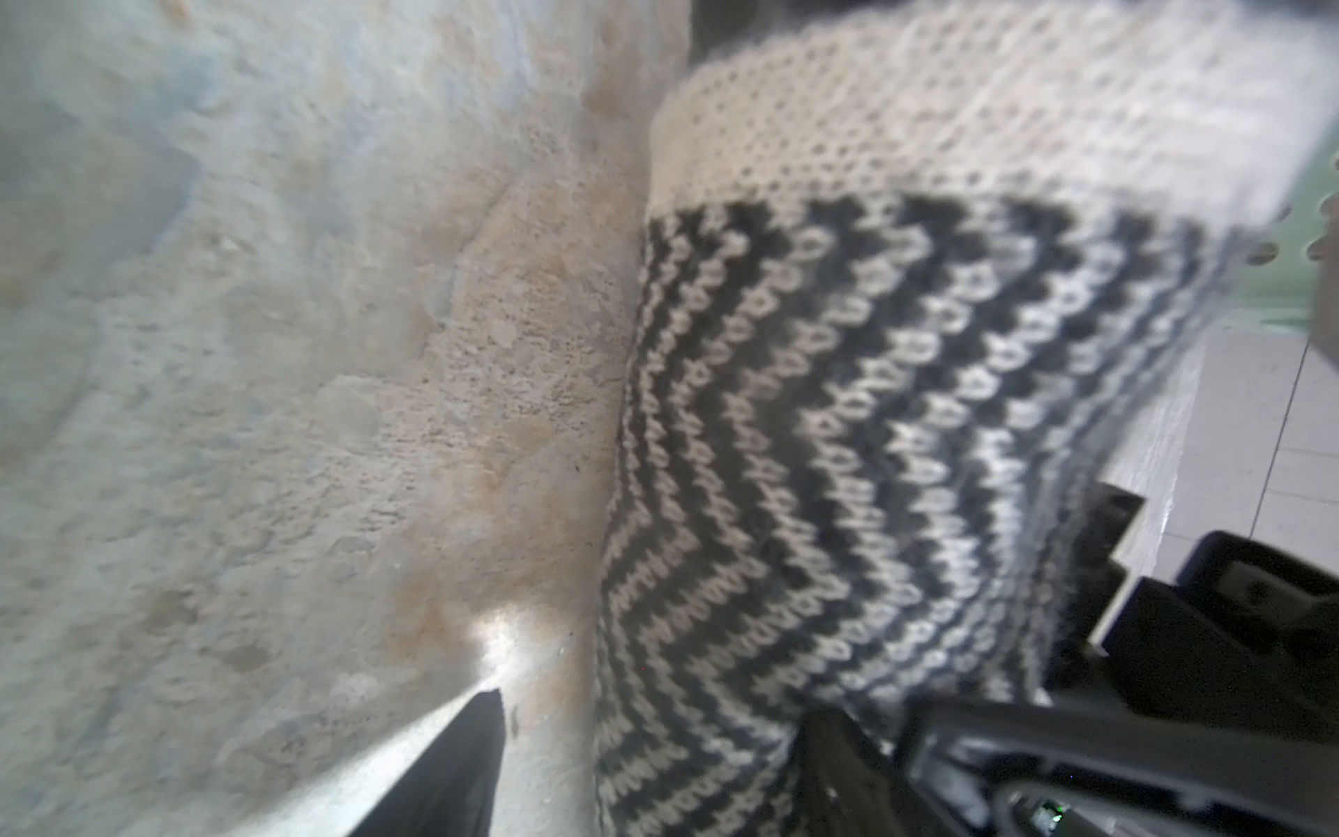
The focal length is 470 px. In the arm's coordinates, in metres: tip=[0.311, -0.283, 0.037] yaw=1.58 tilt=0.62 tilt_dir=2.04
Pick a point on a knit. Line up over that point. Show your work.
Knit: at (959, 196)
Where the gripper would land: (655, 697)
Offset right in the picture ≈ 0.014 m
Offset up in the picture ≈ 0.082 m
Picture right, in the arm's axes = (cos(yaw), sin(yaw)) = (cos(1.58), sin(1.58)) = (-0.009, 1.000)
Picture up, in the arm's axes = (-sin(yaw), cos(yaw)) = (-1.000, -0.009)
Move = offset right × picture right + offset up × picture up = 0.014 × (-0.009, 1.000) + 0.082 × (-1.000, -0.009) = (-0.082, 0.013) m
New position = tip + move = (0.311, -0.283) + (-0.082, 0.013) = (0.229, -0.270) m
Length of the move = √((-0.082)² + 0.013²) = 0.083 m
Already lined up (within 0.02 m)? 0.083 ≥ 0.02, so no
